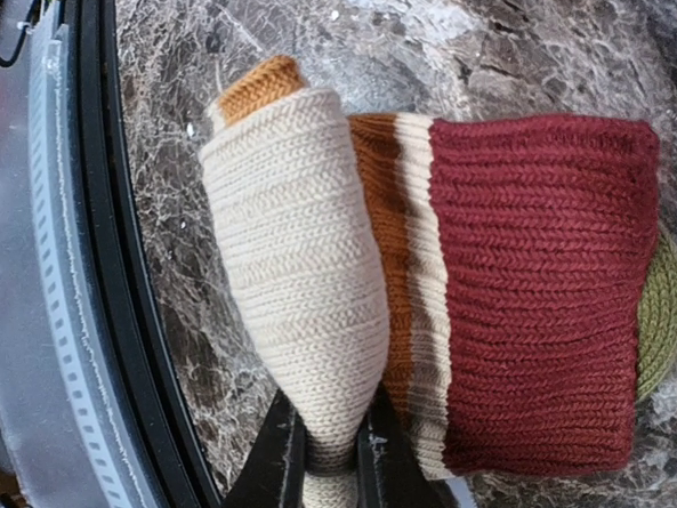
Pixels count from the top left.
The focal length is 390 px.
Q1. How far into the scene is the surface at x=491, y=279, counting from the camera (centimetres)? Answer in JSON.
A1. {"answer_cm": 6.4}

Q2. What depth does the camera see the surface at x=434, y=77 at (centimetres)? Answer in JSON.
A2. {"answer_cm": 8.6}

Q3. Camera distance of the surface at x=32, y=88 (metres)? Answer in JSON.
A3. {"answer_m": 0.215}

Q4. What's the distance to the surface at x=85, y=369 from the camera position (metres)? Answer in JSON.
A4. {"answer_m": 0.174}

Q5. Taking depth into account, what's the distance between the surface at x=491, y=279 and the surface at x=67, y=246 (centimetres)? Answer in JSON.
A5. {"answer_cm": 20.4}

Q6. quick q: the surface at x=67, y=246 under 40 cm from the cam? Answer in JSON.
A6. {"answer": true}

